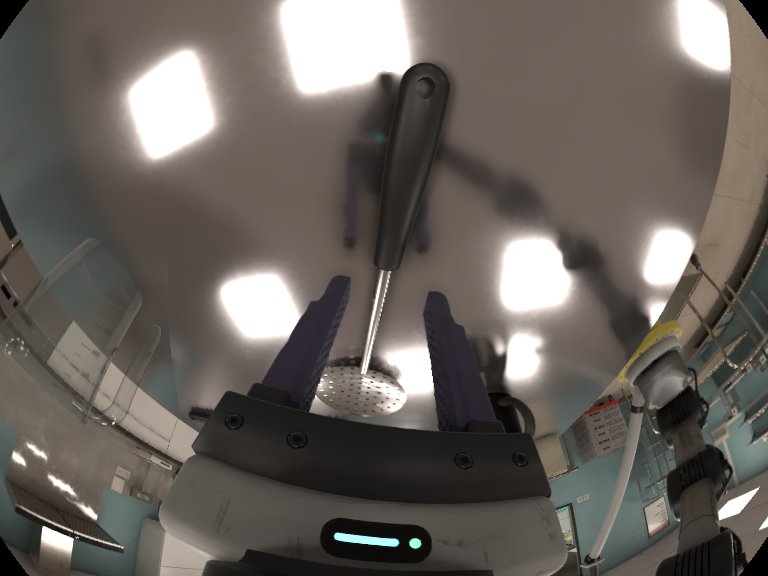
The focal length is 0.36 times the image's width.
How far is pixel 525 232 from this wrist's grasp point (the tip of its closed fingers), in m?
0.103

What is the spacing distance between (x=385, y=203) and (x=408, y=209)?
13 mm

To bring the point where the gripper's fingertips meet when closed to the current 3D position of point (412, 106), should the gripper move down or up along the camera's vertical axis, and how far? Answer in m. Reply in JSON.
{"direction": "up", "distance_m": 0.089}

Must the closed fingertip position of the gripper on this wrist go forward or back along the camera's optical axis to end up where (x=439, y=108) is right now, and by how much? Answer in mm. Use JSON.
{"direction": "back", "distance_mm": 59}

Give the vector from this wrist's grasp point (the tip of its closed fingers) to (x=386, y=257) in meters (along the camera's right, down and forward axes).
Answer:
(-0.001, -0.023, -0.001)

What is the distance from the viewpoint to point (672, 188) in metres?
0.128

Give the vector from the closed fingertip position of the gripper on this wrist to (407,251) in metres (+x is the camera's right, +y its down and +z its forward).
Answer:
(0.013, -0.029, 0.012)

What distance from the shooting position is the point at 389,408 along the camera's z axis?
30.5 centimetres

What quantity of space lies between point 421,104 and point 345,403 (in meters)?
0.311

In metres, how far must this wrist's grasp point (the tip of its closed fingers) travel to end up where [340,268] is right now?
0.043

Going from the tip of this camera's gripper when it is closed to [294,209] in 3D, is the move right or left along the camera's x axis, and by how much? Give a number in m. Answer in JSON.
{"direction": "left", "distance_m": 0.058}

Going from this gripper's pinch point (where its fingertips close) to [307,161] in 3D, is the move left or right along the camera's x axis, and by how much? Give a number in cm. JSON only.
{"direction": "left", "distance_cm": 4.6}

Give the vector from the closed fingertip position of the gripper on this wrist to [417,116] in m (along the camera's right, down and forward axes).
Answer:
(0.013, -0.085, -0.057)

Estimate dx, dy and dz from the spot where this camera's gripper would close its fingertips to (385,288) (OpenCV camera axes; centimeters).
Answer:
(-0.1, -0.5, 1.9)

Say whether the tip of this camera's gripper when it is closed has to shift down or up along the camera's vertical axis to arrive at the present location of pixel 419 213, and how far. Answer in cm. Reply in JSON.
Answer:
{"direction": "up", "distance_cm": 5.0}

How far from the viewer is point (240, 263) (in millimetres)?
186

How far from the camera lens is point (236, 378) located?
0.300 metres

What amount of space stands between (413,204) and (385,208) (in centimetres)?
1.5

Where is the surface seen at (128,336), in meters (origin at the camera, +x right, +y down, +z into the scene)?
(-0.352, 0.067, 0.260)

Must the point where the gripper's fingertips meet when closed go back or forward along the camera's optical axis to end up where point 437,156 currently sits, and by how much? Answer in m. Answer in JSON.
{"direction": "back", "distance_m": 0.030}
